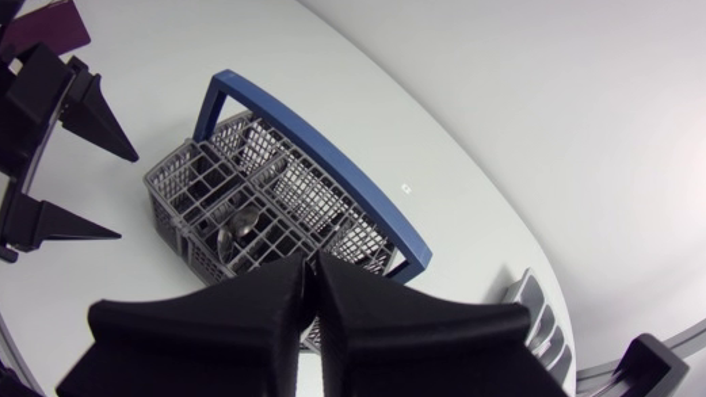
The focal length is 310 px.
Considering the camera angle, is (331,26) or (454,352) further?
(331,26)

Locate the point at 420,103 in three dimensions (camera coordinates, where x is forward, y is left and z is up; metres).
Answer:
(0.741, -0.175, 0.235)

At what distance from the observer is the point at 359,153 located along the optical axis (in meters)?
0.537

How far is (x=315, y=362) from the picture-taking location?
33.2 cm

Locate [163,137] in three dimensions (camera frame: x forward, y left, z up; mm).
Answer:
(365, 263, 83)

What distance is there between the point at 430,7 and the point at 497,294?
2.050ft

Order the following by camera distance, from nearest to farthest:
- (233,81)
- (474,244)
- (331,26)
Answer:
1. (233,81)
2. (474,244)
3. (331,26)

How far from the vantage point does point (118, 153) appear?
20.5cm

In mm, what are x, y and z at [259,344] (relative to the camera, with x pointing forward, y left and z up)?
(41, 13, -22)

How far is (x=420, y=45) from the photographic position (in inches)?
25.74

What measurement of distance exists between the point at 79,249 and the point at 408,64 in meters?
0.749

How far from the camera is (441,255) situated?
1.692ft

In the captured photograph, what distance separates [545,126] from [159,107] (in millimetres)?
758

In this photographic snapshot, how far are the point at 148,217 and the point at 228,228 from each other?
164 mm

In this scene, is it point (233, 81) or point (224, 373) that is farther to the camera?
point (233, 81)

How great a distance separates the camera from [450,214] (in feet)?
1.898

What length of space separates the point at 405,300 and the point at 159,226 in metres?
0.316

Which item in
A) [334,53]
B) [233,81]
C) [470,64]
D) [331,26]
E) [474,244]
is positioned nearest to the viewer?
[233,81]

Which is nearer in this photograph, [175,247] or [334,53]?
[175,247]

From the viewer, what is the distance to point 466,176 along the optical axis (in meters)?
0.677

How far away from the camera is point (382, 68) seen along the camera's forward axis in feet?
2.434

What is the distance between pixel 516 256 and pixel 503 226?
3.07 inches

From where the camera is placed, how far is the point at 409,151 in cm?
61.2
